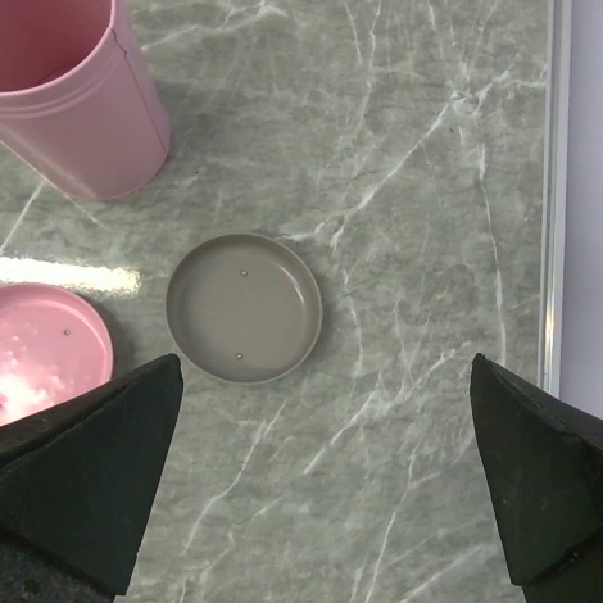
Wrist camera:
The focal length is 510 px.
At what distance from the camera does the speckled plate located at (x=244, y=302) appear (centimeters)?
38.0
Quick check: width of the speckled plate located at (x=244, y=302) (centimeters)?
11.1
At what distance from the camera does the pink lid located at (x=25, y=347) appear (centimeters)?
35.1
